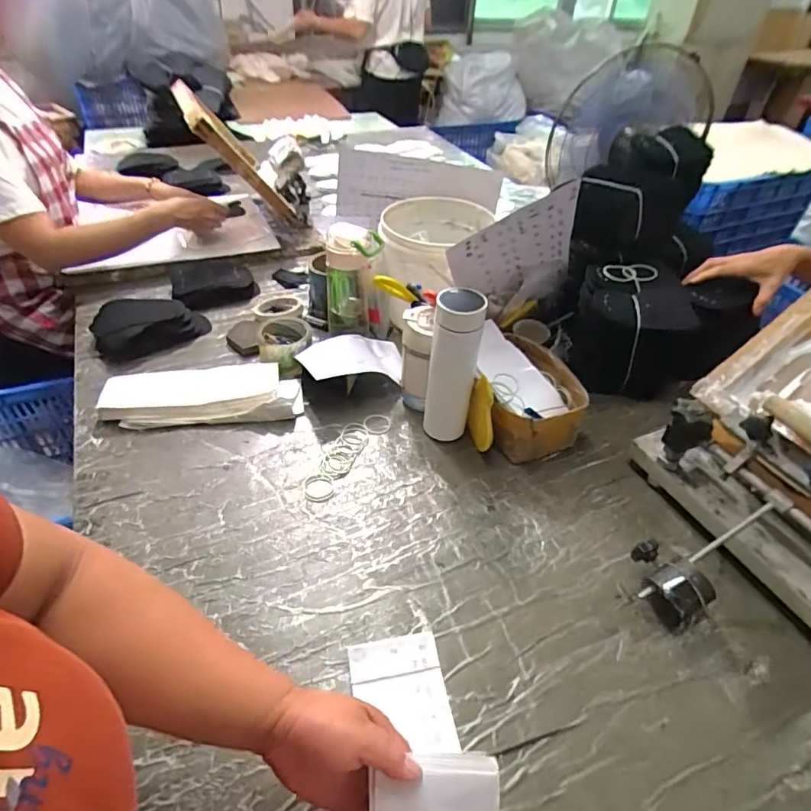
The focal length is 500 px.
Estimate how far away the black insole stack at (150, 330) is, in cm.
91.7
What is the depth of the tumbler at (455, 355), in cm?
71.2
